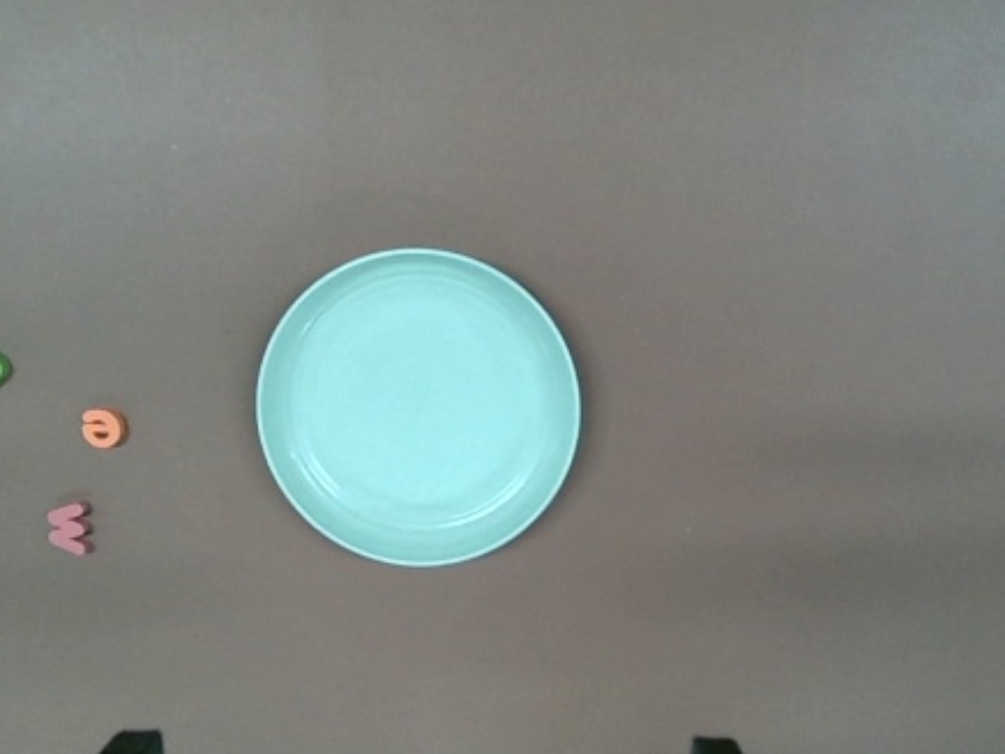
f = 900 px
**What does the green plate measure across? Use meters.**
Roughly 0.199 meters

**Depth reading at the green plate? Use meters.**
Roughly 0.564 meters

